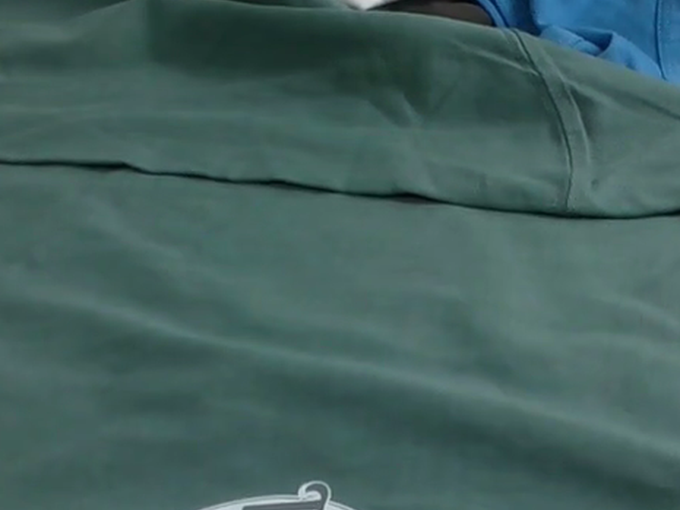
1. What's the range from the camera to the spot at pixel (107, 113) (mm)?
507 mm
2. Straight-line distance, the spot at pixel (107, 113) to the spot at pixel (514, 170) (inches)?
6.0 in
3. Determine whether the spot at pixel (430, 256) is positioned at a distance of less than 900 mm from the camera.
Yep
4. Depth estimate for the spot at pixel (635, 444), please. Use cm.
34.8 cm
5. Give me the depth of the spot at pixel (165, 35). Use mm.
529 mm
